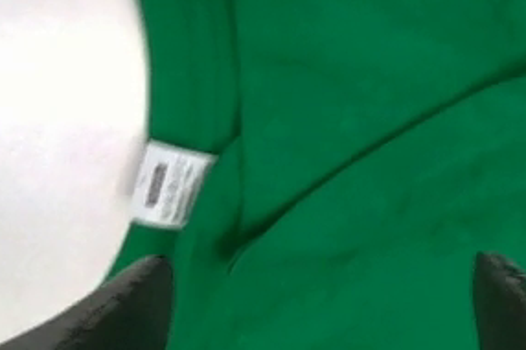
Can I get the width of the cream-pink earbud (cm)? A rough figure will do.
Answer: Cream-pink earbud not found
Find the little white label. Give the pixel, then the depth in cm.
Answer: [168, 183], 28 cm
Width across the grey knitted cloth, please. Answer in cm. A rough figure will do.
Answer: Not in frame
